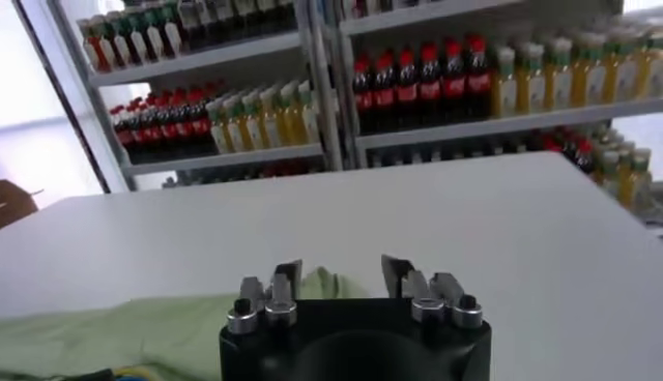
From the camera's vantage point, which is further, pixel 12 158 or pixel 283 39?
pixel 12 158

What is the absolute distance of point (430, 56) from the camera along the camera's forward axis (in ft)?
3.359

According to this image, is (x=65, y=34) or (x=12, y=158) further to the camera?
(x=12, y=158)

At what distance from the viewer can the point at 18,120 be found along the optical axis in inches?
83.46

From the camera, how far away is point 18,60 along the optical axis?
194.6cm

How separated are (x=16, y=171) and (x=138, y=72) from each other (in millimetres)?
1929

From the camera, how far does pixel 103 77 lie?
116.2 cm

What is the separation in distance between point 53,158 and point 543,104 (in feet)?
8.955

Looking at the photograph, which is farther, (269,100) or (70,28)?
(70,28)

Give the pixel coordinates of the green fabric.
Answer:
(125, 333)

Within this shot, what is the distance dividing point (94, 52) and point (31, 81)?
1290mm

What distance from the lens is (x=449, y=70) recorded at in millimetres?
996

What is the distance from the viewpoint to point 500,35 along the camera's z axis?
1116 millimetres

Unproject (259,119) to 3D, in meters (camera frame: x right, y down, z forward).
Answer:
(-0.257, -0.247, 1.152)

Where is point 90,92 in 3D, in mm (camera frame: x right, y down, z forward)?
(-1247, -507, 1714)

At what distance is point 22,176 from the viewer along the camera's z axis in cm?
230.5

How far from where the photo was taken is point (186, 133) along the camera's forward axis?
1.237 m

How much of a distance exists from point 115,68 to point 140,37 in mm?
160
